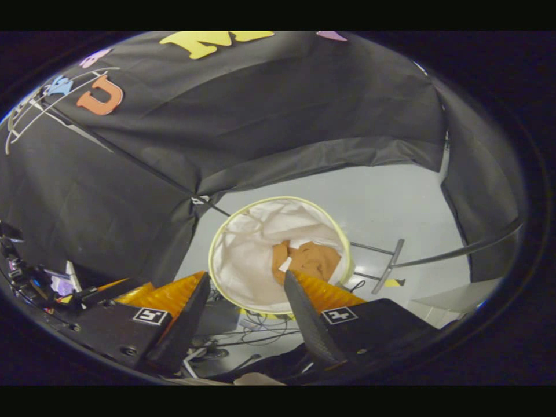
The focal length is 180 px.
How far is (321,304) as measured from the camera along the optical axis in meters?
0.093

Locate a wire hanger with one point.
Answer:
(41,106)

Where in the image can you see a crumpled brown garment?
[308, 260]

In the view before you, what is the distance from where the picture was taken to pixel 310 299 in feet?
0.337

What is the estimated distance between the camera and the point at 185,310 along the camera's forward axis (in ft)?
0.249

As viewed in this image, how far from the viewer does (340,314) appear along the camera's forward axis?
7.2 cm

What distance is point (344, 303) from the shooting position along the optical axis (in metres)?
0.092

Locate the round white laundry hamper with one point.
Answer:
[241, 260]

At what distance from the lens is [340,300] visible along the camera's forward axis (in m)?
0.096

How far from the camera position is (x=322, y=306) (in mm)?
90
